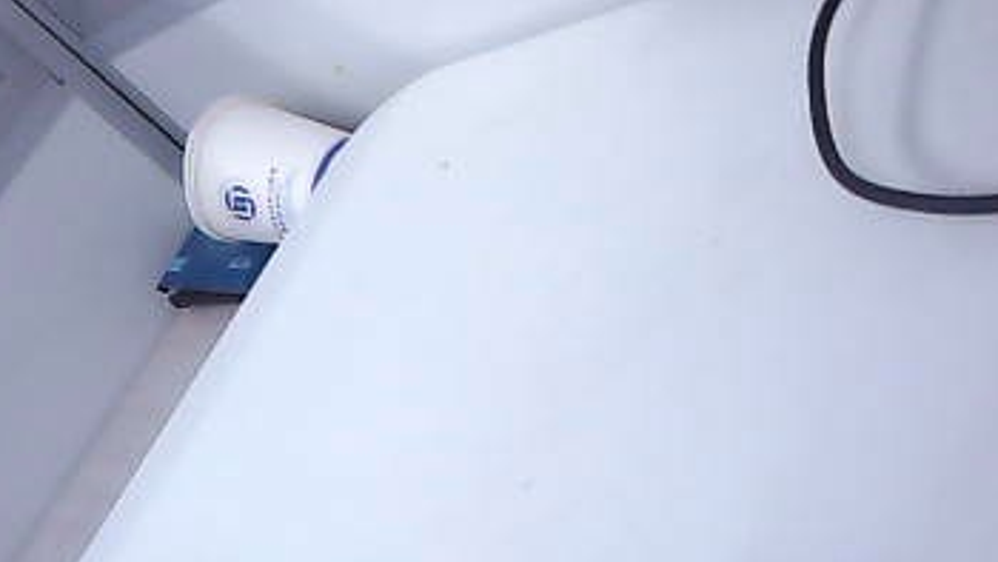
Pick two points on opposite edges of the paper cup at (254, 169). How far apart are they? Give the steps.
Actual size ~ 6.4 cm
Endpoints: (231, 237), (276, 110)
Size in the image = sqrt((276 - 231)**2 + (237 - 110)**2) = 135 px
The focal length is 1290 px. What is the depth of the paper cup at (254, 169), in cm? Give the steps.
Distance from the camera = focal length * actual size / size in the image = 1290 * 6.4 / 135 = 61.2 cm
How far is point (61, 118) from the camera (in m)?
0.725
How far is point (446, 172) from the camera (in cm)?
49.3
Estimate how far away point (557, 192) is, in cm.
42.4
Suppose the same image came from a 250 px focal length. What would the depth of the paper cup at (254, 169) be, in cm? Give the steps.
Distance from the camera = focal length * actual size / size in the image = 250 * 6.4 / 135 = 11.9 cm
